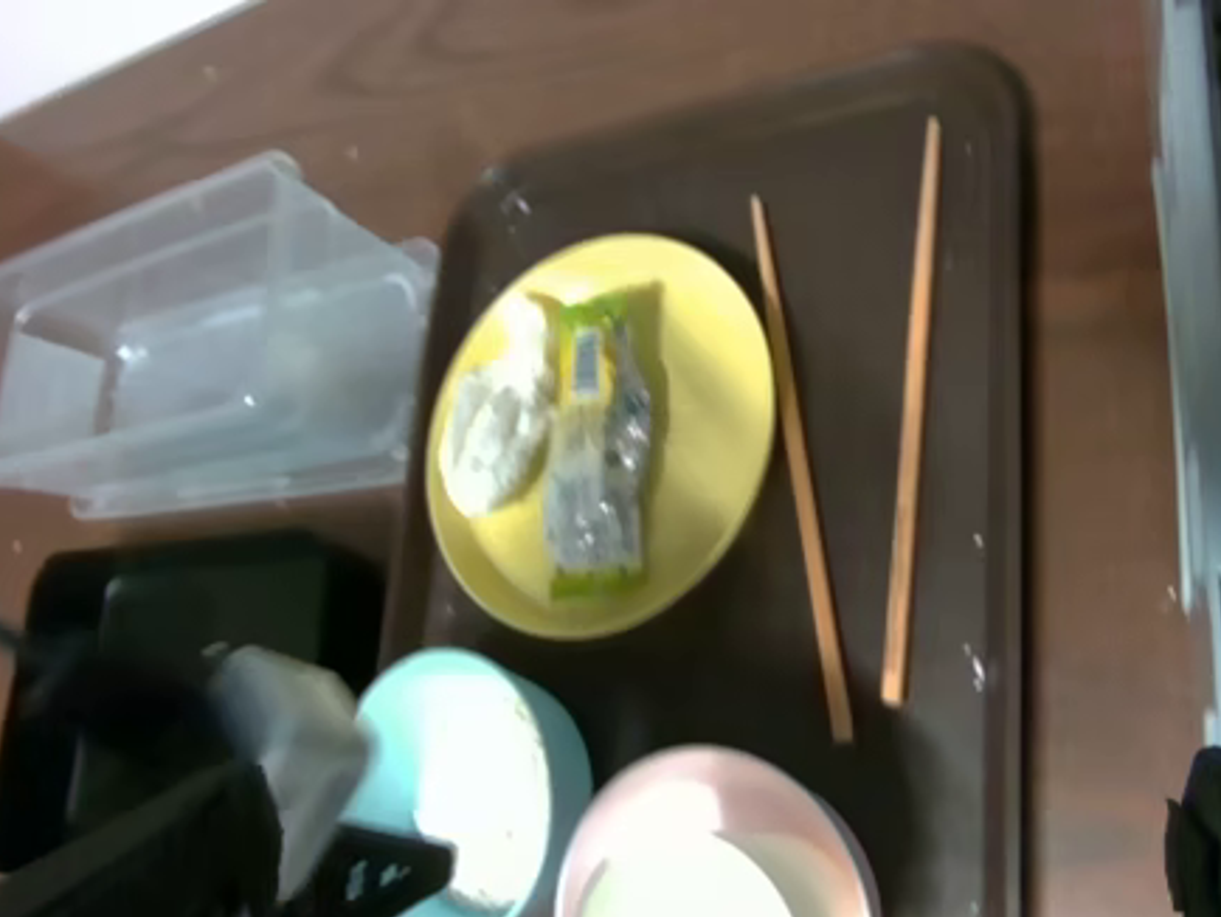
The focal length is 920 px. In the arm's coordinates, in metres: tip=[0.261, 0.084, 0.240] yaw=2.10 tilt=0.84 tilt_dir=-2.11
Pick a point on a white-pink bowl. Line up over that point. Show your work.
White-pink bowl: at (701, 789)
Where the gripper would land: (1060, 788)
Gap right in the picture ≈ -0.114 m
Gap up in the picture ≈ -0.001 m
Picture right, in the arm's axes = (cos(yaw), sin(yaw)) = (cos(2.10), sin(2.10)) = (-0.505, 0.863)
Picture up, in the arm's axes = (-sin(yaw), cos(yaw)) = (-0.863, -0.505)
Move = gap right · picture right + gap up · picture up = -0.114 · (-0.505, 0.863) + (-0.001) · (-0.863, -0.505) = (0.058, -0.098) m
Target = tip + move = (0.261, 0.084) + (0.058, -0.098) = (0.319, -0.014) m
Length of the move = √(0.058² + (-0.098)²) = 0.114 m
Lined up already (within 0.02 m)? 0.114 ≥ 0.02, so no
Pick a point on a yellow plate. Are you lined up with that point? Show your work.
Yellow plate: at (701, 350)
Where the gripper would land: (1060, 788)
Gap right in the picture ≈ -0.130 m
Gap up in the picture ≈ 0.182 m
Picture right, in the arm's axes = (cos(yaw), sin(yaw)) = (cos(2.10), sin(2.10)) = (-0.505, 0.863)
Picture up, in the arm's axes = (-sin(yaw), cos(yaw)) = (-0.863, -0.505)
Move = gap right · picture right + gap up · picture up = -0.130 · (-0.505, 0.863) + 0.182 · (-0.863, -0.505) = (-0.091, -0.204) m
Target = tip + move = (0.261, 0.084) + (-0.091, -0.204) = (0.170, -0.120) m
Length of the move = √((-0.091)² + (-0.204)²) = 0.223 m
Lined up (within 0.02 m)? 0.223 ≥ 0.02, so no
